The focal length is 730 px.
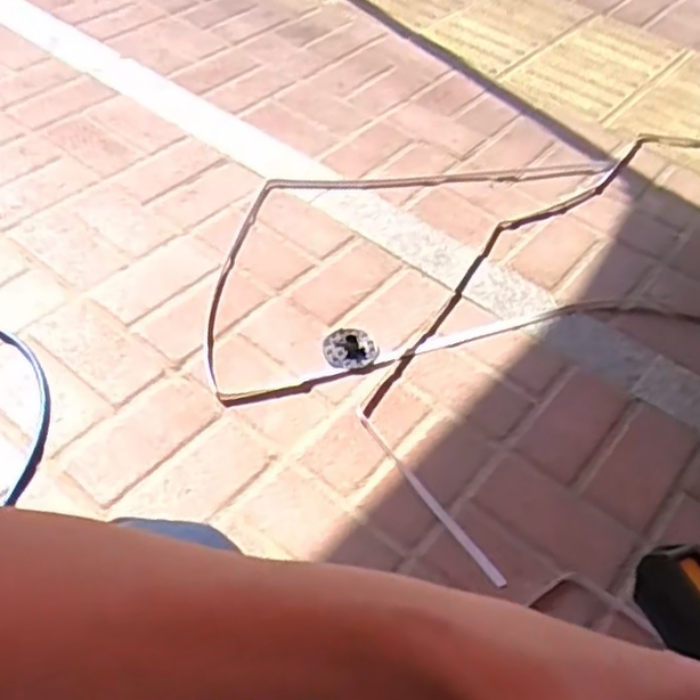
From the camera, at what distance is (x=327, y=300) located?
1.068 m

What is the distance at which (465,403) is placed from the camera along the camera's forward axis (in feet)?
3.174

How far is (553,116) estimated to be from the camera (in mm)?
1369

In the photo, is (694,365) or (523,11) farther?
(523,11)

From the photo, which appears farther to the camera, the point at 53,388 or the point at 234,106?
the point at 234,106

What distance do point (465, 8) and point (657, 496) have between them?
1123mm

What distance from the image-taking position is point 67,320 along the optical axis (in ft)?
3.392

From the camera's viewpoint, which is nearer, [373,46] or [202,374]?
[202,374]

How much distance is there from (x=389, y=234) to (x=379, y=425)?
14.14 inches

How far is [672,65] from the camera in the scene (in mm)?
1477

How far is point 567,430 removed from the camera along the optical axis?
37.20 inches

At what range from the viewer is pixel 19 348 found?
998 millimetres

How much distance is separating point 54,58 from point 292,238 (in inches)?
28.45

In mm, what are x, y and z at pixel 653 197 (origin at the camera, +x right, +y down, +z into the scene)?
(518, -259, 1243)

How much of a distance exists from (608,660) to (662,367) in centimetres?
87.2

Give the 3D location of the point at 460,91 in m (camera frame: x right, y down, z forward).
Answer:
(0.207, -0.485, 1.370)

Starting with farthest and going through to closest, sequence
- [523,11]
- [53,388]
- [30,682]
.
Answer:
[523,11]
[53,388]
[30,682]

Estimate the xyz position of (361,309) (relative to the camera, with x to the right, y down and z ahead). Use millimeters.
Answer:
(17, -59, 1058)

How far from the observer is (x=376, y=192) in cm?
121.7

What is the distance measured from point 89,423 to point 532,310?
2.084 ft

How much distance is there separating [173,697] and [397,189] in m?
1.054

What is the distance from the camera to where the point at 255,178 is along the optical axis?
1.213 m

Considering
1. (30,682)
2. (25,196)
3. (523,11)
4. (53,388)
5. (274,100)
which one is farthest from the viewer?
(523,11)
